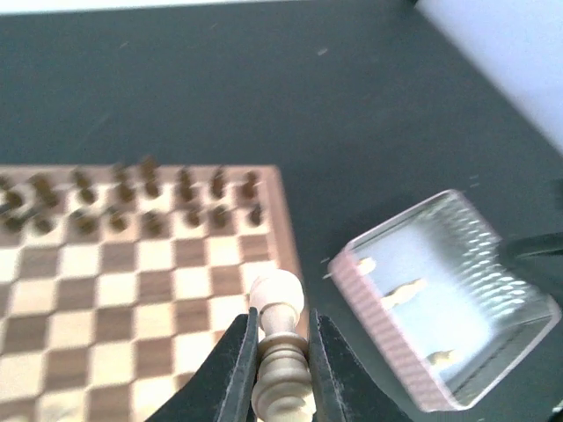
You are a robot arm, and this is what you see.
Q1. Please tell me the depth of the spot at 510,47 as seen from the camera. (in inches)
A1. Around 25.1 inches.

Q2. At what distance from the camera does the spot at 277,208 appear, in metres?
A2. Depth: 0.363 metres.

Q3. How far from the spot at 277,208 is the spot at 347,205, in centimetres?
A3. ~9.8 centimetres

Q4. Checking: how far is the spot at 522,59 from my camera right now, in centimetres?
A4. I'd say 62.5 centimetres.

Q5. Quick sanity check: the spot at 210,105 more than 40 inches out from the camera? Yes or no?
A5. No.

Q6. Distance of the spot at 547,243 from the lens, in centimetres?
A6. Approximately 20.3 centimetres.

